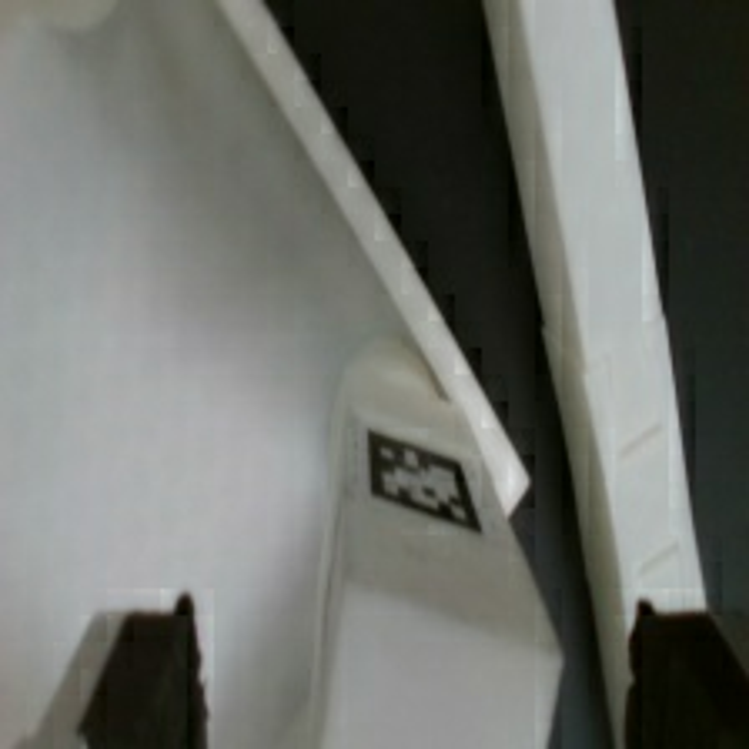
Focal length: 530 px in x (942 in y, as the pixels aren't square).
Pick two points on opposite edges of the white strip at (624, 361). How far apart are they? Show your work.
Real span ≈ 3.3 cm
Edges: (552, 374), (670, 353)
Apparent span = √((670 - 552)² + (374 - 353)²) = 120 px
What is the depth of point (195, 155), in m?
0.14
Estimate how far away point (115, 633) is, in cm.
7.5
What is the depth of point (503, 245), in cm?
15.6
